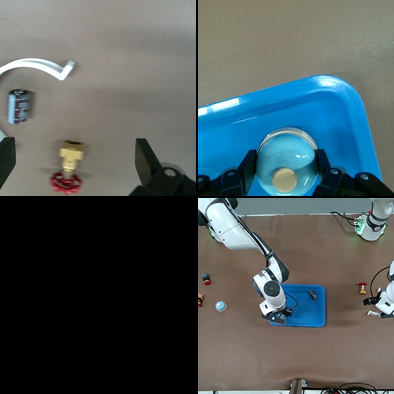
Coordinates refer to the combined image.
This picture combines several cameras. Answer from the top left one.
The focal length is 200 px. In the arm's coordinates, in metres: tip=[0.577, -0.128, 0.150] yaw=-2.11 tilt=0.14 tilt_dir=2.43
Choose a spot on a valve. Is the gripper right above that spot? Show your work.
Valve: pixel (67, 170)
Where the gripper would land: (83, 88)
Error right in the image ≈ -0.028 m
Error up in the image ≈ -0.130 m
Image right, in the arm's axes = (cos(yaw), sin(yaw)) = (cos(-2.11), sin(-2.11)) = (-0.513, -0.858)
Image up, in the arm's axes = (-sin(yaw), cos(yaw)) = (0.858, -0.513)
Move = error right * image right + error up * image up = -0.028 * (-0.513, -0.858) + (-0.130) * (0.858, -0.513) = (-0.097, 0.091) m
Target = tip + move = (0.577, -0.128) + (-0.097, 0.091) = (0.480, -0.037) m
Distance to move = sqrt((-0.097)^2 + 0.091^2) = 0.133 m
Lined up (within 0.02 m)? 0.133 >= 0.02, so no
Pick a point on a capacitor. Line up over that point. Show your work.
Capacitor: pixel (19, 106)
Where the gripper would land: (83, 88)
Error right in the image ≈ -0.097 m
Error up in the image ≈ -0.022 m
Image right, in the arm's axes = (cos(yaw), sin(yaw)) = (cos(-2.11), sin(-2.11)) = (-0.513, -0.858)
Image up, in the arm's axes = (-sin(yaw), cos(yaw)) = (0.858, -0.513)
Move = error right * image right + error up * image up = -0.097 * (-0.513, -0.858) + (-0.022) * (0.858, -0.513) = (0.031, 0.095) m
Target = tip + move = (0.577, -0.128) + (0.031, 0.095) = (0.608, -0.033) m
Distance to move = sqrt(0.031^2 + 0.095^2) = 0.100 m
Lined up already (within 0.02 m)? 0.100 >= 0.02, so no
